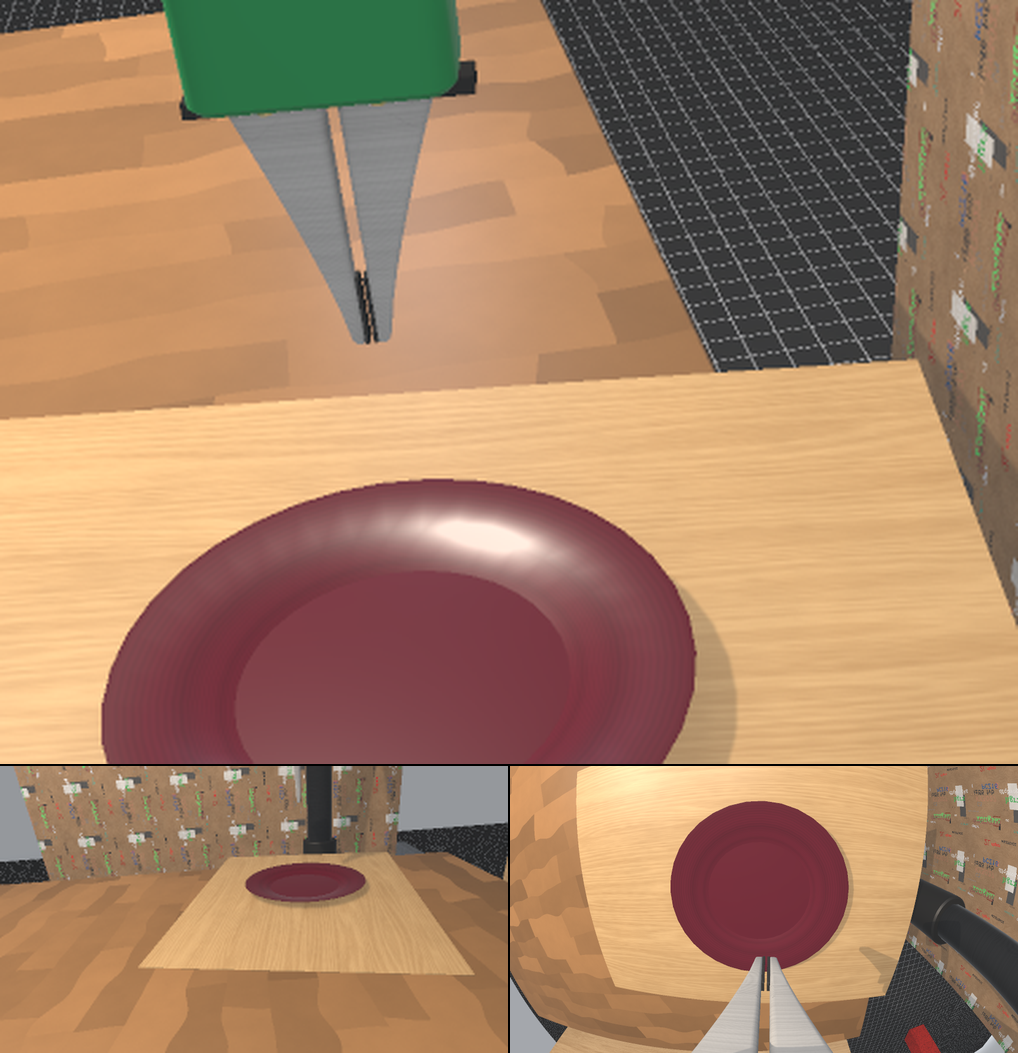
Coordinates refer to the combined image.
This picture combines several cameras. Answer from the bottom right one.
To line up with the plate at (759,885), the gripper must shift left.
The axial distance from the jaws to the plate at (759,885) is 15.4 cm.
